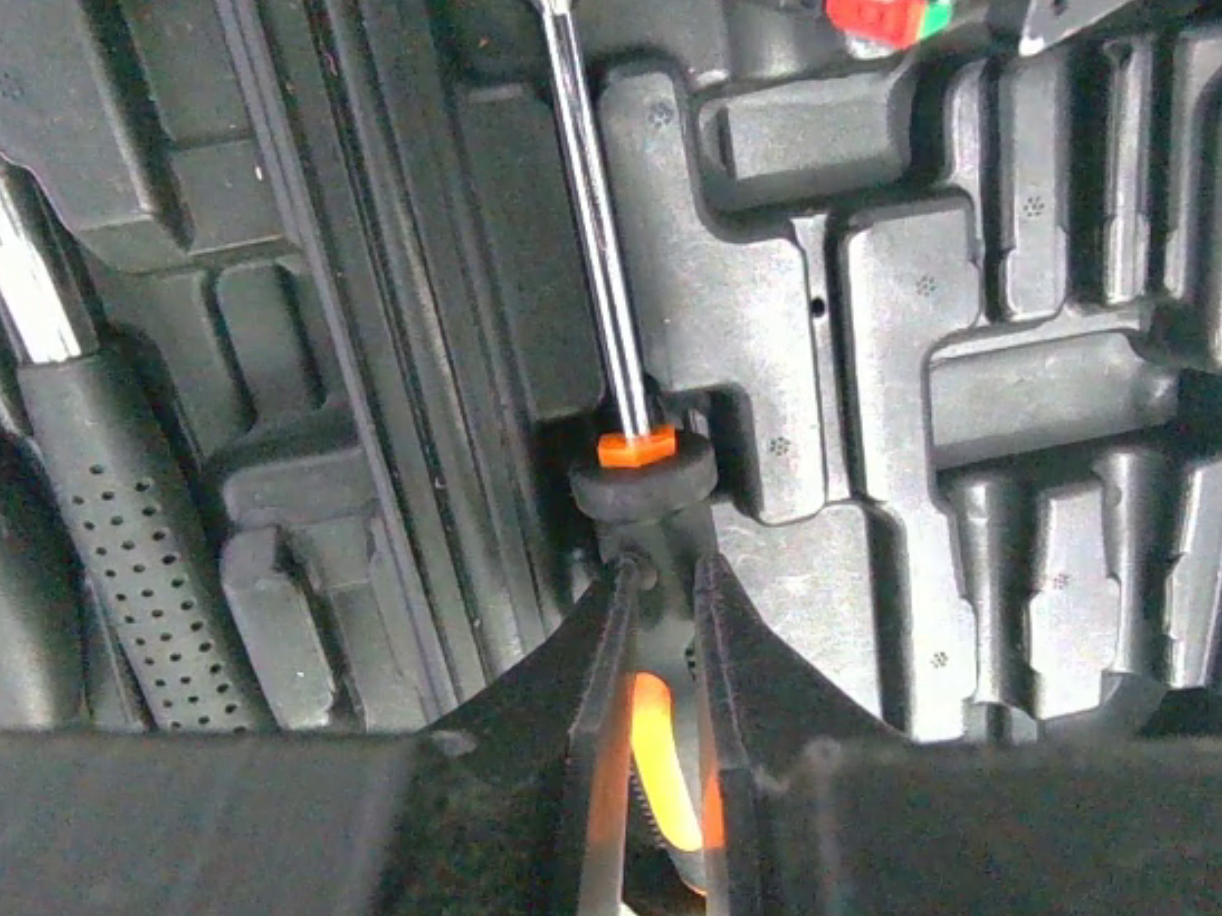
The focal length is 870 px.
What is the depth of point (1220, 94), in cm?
12.7
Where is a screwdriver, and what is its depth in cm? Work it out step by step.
Position in the image: (115, 476)
Edge pixels: (39, 449), (151, 404)
Span in pixels = sqrt((151 - 39)**2 + (449 - 404)**2) = 121 px
Real span ~ 1.6 cm
Depth = focal length * real span / span in pixels = 870 * 1.6 / 121 = 11.5 cm
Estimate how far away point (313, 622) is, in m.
0.132
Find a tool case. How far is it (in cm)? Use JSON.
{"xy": [963, 287], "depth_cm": 13.2}
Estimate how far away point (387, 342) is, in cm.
12.2
